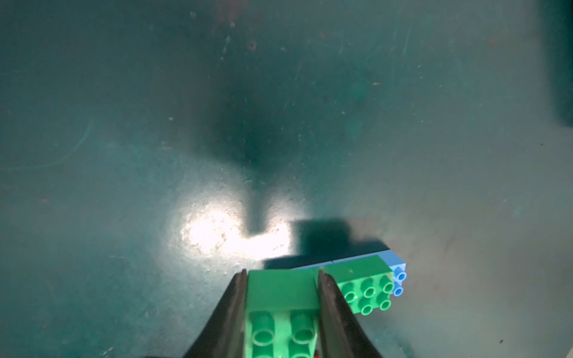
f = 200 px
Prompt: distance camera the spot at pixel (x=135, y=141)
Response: 11.9 centimetres

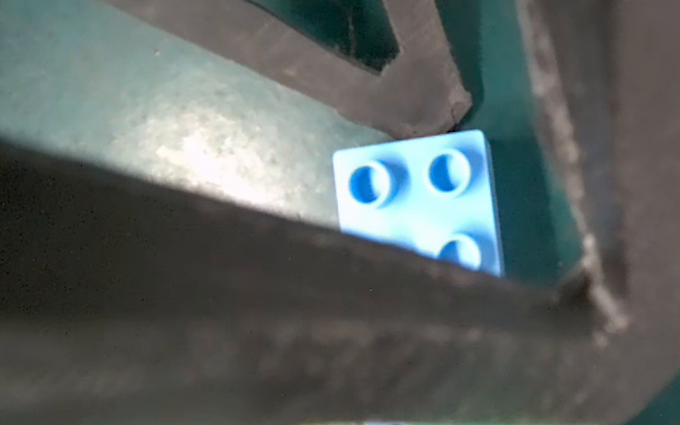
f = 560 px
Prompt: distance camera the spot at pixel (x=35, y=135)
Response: 16.3 centimetres

